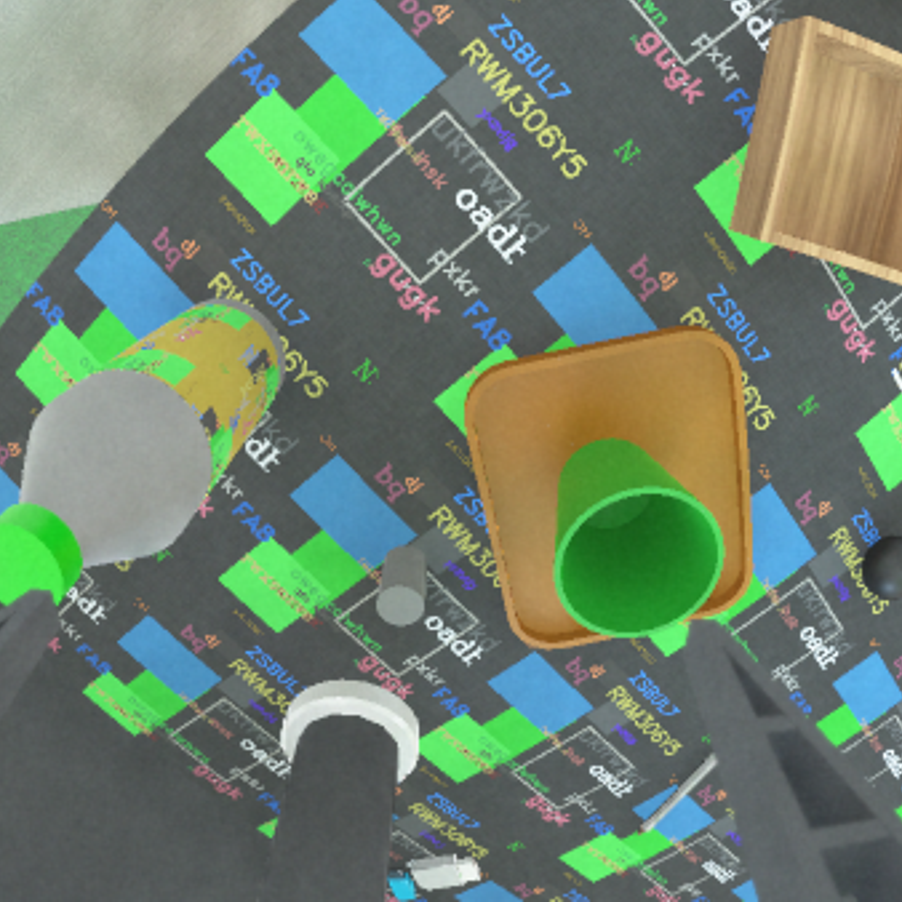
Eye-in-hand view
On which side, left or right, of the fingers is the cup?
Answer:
right
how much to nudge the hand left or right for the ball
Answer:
right by 268 millimetres
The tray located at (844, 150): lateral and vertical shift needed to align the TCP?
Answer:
right by 209 millimetres; up by 61 millimetres
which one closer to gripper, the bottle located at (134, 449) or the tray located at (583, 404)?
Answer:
the bottle
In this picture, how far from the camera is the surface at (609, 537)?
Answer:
approx. 398 millimetres
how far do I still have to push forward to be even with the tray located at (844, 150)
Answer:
approx. 304 millimetres
